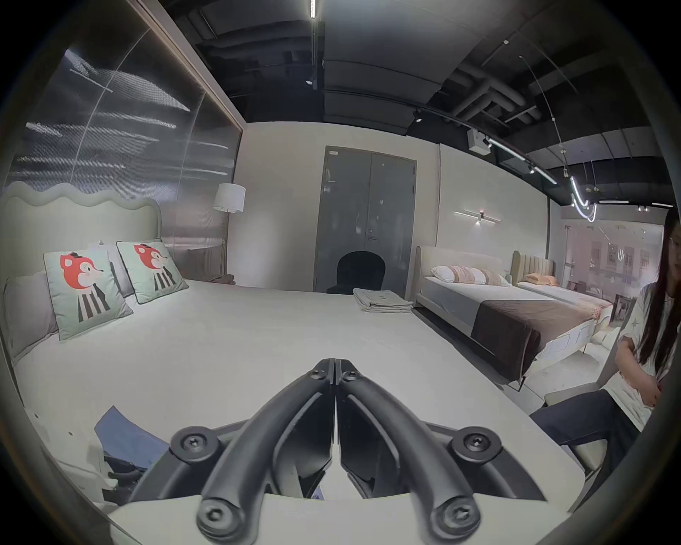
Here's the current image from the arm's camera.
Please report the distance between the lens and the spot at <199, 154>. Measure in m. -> ~1.661 m.
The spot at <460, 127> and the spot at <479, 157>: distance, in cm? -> ~67.6 cm.
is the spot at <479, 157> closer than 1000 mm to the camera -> No.
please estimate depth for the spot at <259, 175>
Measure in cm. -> ~264.3 cm.
